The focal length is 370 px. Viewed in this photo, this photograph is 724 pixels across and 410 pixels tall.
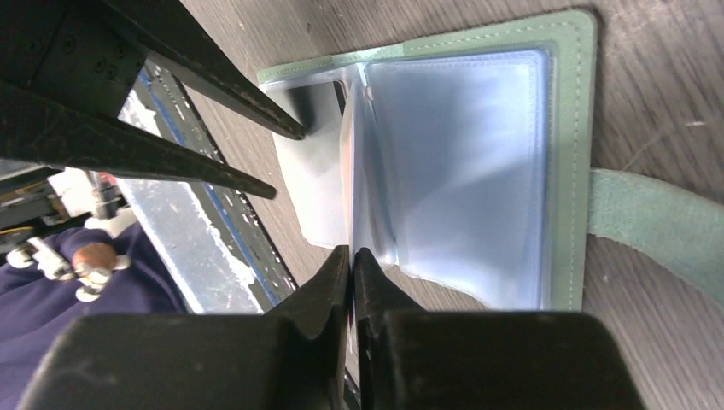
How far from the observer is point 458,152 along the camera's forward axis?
12.9cm

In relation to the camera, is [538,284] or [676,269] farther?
[538,284]

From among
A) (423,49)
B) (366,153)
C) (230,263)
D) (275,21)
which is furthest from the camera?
(230,263)

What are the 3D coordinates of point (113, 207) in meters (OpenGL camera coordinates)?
(-0.644, 0.004, -0.968)

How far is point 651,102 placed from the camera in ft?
0.30

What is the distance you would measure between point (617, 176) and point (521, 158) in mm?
26

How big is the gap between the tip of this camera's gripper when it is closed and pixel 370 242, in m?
0.01

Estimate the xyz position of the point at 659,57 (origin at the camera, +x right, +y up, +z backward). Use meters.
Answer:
(0.070, 0.035, -0.085)

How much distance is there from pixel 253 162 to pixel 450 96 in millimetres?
177

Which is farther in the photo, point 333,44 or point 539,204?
point 333,44

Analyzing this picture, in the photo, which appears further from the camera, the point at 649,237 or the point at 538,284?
the point at 538,284

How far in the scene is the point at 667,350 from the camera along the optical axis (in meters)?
0.11

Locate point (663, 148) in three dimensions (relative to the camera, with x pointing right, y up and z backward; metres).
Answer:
(0.077, 0.016, -0.092)

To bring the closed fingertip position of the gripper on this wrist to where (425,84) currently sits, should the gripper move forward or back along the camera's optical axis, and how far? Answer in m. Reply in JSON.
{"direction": "back", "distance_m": 0.023}

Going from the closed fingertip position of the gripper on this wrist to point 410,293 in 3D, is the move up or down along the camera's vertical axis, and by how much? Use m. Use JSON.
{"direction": "down", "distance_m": 0.027}

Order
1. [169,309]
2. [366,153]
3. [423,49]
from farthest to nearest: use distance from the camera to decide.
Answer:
[169,309], [366,153], [423,49]

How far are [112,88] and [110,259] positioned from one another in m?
1.05

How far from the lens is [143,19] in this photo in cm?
11.2

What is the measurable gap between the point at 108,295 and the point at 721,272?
4.078 feet

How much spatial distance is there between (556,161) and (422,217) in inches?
2.27

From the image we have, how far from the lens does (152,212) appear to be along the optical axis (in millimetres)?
606

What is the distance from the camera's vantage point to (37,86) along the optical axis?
117 mm

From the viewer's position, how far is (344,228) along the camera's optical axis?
192 mm

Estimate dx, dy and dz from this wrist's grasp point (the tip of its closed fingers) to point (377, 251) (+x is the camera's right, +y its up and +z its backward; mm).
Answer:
(12, -1, -20)

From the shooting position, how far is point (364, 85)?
0.15m

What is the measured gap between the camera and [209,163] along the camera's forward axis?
0.462ft
